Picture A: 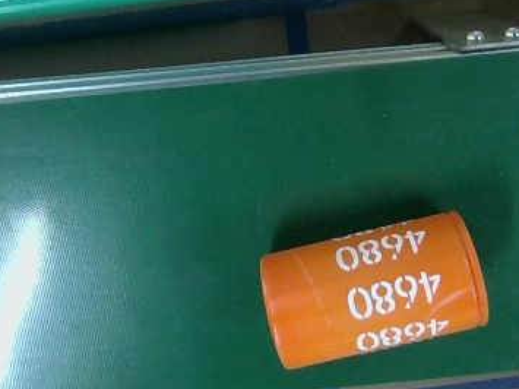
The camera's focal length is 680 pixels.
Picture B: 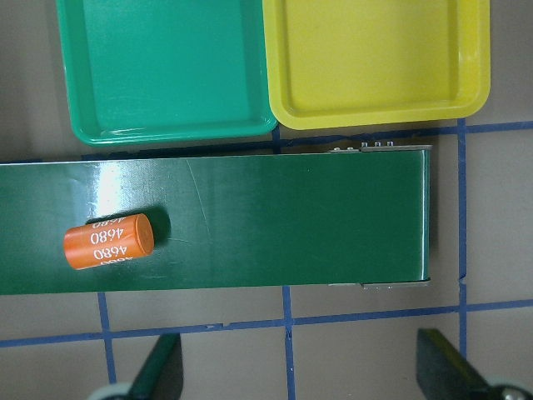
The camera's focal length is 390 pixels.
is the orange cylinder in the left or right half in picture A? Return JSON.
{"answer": "right"}
